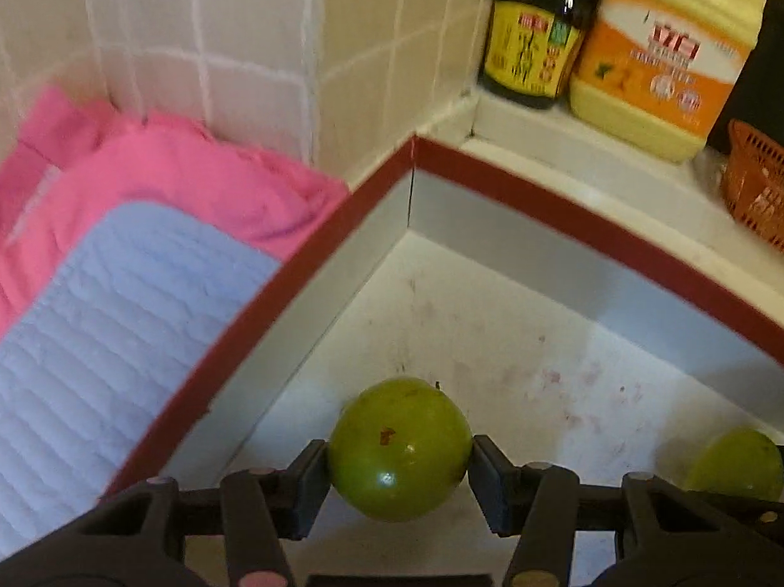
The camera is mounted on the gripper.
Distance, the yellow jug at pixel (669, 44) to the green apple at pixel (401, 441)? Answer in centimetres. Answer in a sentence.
The estimated distance from the green apple at pixel (401, 441) to the yellow jug at pixel (669, 44) is 39.6 cm.

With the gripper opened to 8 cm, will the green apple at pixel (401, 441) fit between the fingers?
Yes

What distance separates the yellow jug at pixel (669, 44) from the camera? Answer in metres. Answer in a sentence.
Relative to the camera, the yellow jug at pixel (669, 44) sits at a depth of 0.289 m.

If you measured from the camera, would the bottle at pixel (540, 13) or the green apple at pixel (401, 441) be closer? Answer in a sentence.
Of the bottle at pixel (540, 13) and the green apple at pixel (401, 441), the shallower in depth is the green apple.

